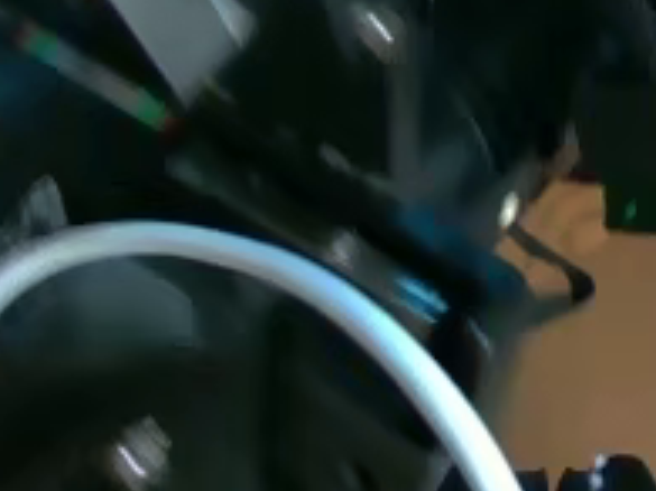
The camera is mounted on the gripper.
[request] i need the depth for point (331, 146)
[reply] 0.155m.
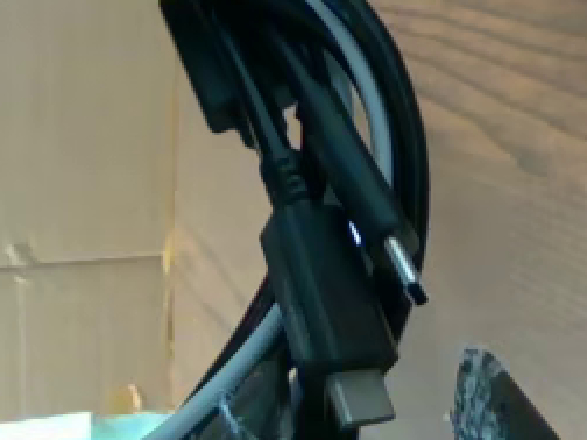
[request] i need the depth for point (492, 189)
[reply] 0.317m.
